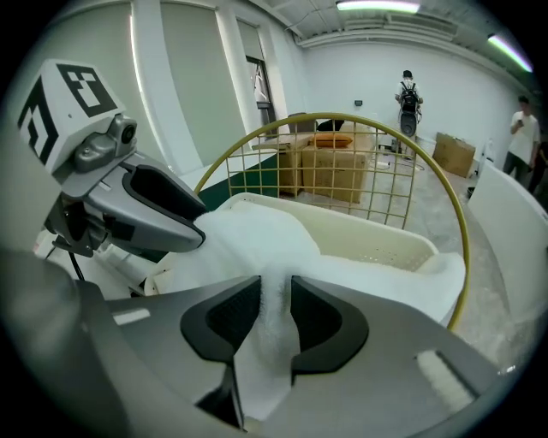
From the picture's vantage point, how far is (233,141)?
53.69 inches

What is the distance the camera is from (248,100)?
3.896 ft

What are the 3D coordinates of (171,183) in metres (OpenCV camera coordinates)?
(-0.105, -0.030, 0.109)

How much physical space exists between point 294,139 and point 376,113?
2.547m

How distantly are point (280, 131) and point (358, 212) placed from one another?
1.856m

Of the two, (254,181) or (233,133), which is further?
(233,133)

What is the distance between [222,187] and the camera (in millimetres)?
460

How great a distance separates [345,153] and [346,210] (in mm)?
482

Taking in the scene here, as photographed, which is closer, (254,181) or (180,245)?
(180,245)

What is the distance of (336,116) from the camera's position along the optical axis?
188 mm

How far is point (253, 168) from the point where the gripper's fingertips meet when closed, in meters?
0.615

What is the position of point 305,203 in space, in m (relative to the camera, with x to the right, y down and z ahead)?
(0.292, -0.093, 1.201)

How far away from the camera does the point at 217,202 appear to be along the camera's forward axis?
45.8 cm

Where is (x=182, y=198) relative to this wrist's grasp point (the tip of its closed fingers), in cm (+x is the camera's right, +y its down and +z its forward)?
(-9.2, -6.9, 1.6)

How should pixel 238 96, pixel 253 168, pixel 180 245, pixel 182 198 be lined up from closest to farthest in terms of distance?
1. pixel 180 245
2. pixel 182 198
3. pixel 253 168
4. pixel 238 96

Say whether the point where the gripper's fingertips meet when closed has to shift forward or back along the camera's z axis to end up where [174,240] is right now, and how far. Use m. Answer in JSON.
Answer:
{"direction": "back", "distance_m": 0.022}

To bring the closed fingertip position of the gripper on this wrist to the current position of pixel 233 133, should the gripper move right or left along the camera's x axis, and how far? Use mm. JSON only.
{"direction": "left", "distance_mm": 474}

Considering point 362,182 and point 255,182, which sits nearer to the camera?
point 255,182

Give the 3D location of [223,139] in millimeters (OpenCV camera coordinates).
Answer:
(-562, -811, 1245)

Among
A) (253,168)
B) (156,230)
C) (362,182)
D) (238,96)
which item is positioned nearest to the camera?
(156,230)

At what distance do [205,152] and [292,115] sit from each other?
1161mm

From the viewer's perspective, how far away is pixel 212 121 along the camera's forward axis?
1.081 m

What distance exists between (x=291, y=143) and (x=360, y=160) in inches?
22.36

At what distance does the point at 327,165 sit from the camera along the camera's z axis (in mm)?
1029

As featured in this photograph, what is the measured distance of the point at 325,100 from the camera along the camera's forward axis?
2305 millimetres

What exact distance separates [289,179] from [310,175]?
208mm

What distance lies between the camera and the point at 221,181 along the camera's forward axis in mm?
448
